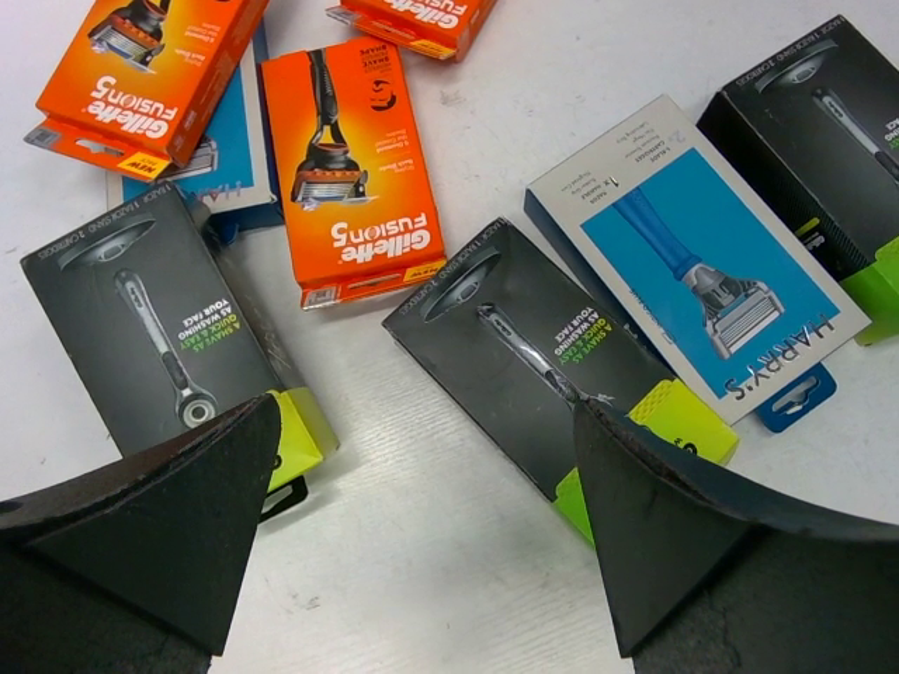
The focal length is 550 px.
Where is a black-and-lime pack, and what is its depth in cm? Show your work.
Location: (507, 333)
Opposite edges: (500, 445), (620, 326)
Size in pixels = √((620 - 500)² + (445 - 326)²) = 169 px
True size ≈ 9.4 cm
Depth = focal length · true size / size in pixels = 550 · 9.4 / 169 = 30.6 cm
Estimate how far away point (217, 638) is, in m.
0.11
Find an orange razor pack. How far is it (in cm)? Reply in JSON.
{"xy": [438, 28], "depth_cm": 38.5}
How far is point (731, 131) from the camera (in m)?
0.34
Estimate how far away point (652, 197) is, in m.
0.34
